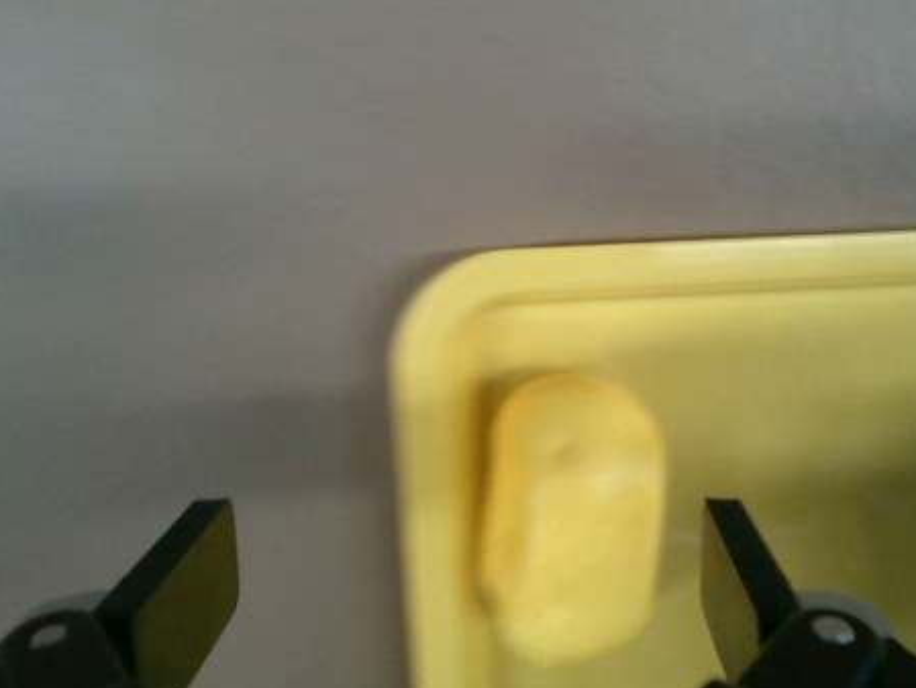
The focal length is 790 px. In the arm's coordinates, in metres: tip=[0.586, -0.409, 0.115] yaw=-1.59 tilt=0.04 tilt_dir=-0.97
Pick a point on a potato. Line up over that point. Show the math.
Potato: pixel (570, 517)
Spot straight below the gripper: (481, 406)
Offset right in the image ≈ 0.029 m
Offset up in the image ≈ -0.026 m
Image right, in the arm's axes = (cos(yaw), sin(yaw)) = (cos(-1.59), sin(-1.59)) = (-0.019, -1.000)
Image up, in the arm's axes = (-sin(yaw), cos(yaw)) = (1.000, -0.019)
Move = offset right · image right + offset up · image up = 0.029 · (-0.019, -1.000) + (-0.026) · (1.000, -0.019) = (-0.027, -0.029) m
New position = tip + move = (0.586, -0.409) + (-0.027, -0.029) = (0.559, -0.438) m
Distance to move = √((-0.027)² + (-0.029)²) = 0.040 m
Lined up before moving (within 0.02 m)? 0.040 ≥ 0.02, so no
